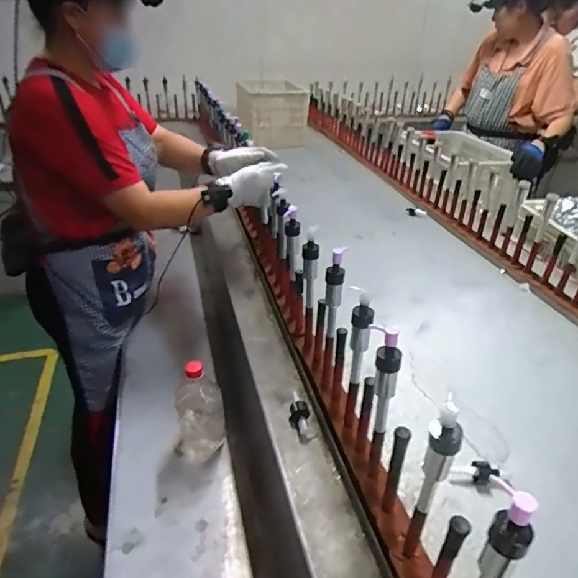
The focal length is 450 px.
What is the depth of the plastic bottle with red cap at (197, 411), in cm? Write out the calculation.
Edges: (199, 361), (200, 463)
Real span ≈ 19.6 cm
Span in pixels = √((200 - 199)² + (463 - 361)²) = 102 px
Depth = focal length · real span / span in pixels = 450 · 19.6 / 102 = 86.5 cm
